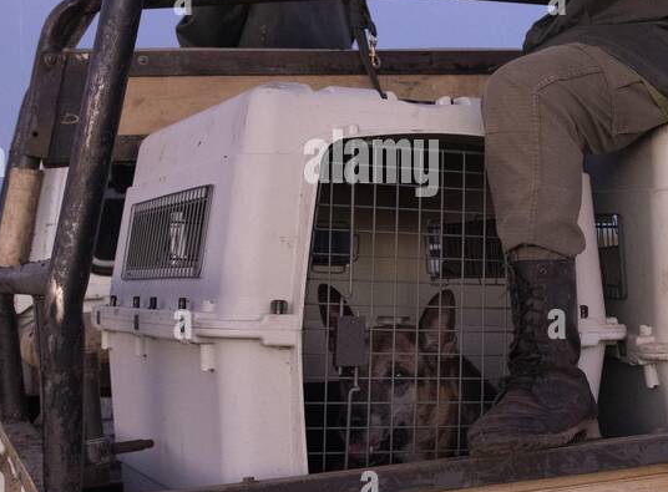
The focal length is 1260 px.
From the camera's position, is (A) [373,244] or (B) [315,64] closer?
(A) [373,244]

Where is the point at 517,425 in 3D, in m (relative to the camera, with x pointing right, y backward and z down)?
(0.29, -2.02, 0.29)

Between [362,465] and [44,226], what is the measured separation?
5.81ft

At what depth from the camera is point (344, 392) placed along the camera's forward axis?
233 cm

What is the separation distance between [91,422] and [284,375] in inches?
17.9

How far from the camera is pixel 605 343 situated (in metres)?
2.38

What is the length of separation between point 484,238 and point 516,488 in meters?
0.62

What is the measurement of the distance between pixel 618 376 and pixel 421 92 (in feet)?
5.09

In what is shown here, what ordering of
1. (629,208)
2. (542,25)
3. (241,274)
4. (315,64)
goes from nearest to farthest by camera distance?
1. (241,274)
2. (629,208)
3. (542,25)
4. (315,64)

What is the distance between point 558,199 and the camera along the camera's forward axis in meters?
2.20

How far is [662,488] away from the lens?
212 centimetres

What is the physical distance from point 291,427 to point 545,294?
494 mm

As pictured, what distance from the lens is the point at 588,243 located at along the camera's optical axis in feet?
7.64

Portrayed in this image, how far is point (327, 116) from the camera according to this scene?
2.15 m

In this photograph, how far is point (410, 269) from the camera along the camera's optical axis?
2.60 metres

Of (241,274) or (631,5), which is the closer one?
(241,274)

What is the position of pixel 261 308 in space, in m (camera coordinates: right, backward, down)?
(-0.12, -2.08, 0.10)

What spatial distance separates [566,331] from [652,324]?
0.27m

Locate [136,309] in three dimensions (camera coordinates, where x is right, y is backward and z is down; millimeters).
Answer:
(-394, -2529, 126)

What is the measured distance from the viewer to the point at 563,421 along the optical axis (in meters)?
2.06

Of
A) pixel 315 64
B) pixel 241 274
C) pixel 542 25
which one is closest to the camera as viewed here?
pixel 241 274

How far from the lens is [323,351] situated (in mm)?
2361

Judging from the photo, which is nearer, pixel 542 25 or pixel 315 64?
pixel 542 25
